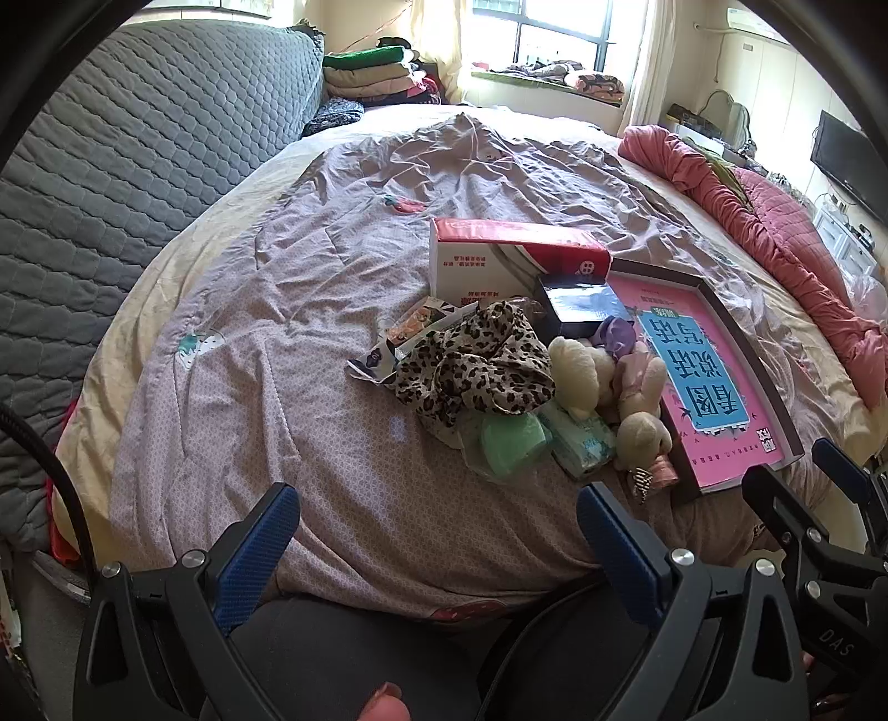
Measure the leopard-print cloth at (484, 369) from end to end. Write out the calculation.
True size ≈ 9.9 cm
Opposite edges: (408, 406), (541, 342)
Size in the image = √((541 - 408)² + (406 - 342)²) = 148 px
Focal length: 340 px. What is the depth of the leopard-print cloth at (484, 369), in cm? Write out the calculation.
Depth = focal length × true size / size in the image = 340 × 9.9 / 148 = 22.7 cm
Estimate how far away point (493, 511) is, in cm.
21.8
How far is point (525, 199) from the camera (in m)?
0.520
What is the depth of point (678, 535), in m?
0.216
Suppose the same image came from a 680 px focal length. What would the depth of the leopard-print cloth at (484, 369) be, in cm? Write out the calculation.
Depth = focal length × true size / size in the image = 680 × 9.9 / 148 = 45.5 cm
